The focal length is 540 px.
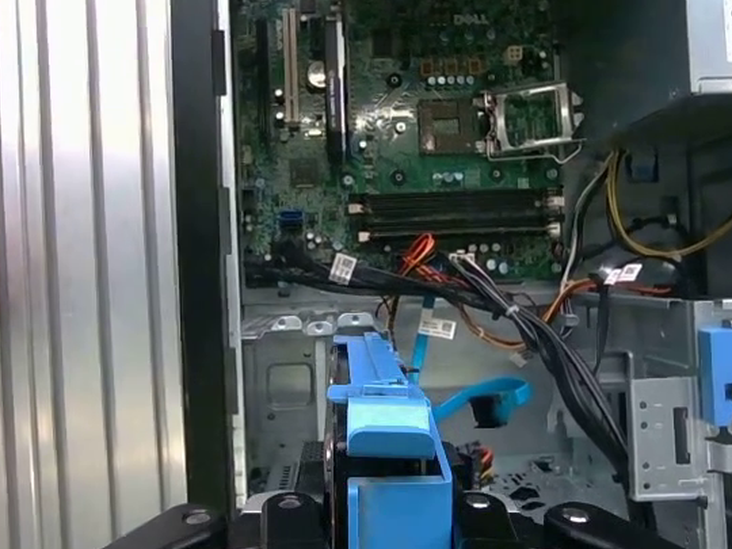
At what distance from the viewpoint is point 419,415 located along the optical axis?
120 millimetres

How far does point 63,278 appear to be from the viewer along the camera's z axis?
1.353 ft

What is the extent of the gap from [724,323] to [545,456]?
20.5 cm

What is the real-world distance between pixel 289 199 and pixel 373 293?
0.11 metres

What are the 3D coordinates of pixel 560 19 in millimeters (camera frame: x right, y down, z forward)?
(152, -200, 421)

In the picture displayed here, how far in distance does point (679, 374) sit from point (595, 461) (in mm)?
134

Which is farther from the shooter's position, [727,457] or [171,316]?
[171,316]

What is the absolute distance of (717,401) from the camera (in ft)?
0.87

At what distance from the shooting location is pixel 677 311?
0.29 metres

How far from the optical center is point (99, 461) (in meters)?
0.42

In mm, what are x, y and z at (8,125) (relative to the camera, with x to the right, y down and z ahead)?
(-284, -119, 408)

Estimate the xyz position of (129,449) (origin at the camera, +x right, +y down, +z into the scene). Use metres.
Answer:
(-0.187, 0.138, 0.418)

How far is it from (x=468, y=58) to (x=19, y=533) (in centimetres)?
51.1

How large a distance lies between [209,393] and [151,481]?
22.7 centimetres

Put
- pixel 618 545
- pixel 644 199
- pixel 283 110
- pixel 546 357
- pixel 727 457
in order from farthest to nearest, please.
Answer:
pixel 644 199 > pixel 283 110 > pixel 546 357 > pixel 727 457 > pixel 618 545

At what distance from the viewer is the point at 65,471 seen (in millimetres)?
416

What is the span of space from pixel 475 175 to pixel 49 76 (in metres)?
0.35

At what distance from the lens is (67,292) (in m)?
0.41

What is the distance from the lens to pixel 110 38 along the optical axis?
1.357 ft

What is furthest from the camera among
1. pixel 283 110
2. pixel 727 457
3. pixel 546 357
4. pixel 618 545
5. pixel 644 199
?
pixel 644 199

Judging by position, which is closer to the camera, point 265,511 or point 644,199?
point 265,511

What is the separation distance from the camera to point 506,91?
0.41m
